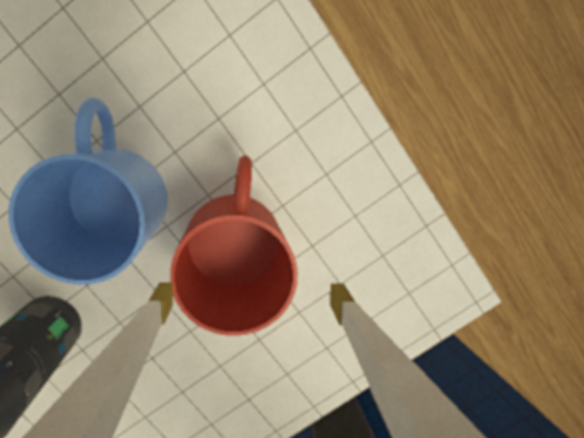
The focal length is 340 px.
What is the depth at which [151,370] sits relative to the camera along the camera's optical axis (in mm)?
312

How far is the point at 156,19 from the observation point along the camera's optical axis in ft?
0.787

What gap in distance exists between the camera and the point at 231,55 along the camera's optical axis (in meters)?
0.257

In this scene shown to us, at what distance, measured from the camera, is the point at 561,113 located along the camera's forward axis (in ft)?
4.400

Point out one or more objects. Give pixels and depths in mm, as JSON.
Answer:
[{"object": "mug", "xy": [234, 264], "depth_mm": 297}]

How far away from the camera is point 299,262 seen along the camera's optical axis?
1.023 feet

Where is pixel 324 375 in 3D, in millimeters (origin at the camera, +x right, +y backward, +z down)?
(26, -345, 150)

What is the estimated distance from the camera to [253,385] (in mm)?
335

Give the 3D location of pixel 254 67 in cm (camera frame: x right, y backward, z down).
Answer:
(-3.3, -26.3, -12.3)

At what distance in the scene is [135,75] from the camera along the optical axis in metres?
0.247

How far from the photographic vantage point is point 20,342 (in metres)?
0.218

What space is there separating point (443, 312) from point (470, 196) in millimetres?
1138

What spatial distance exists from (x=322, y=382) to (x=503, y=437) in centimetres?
37.2
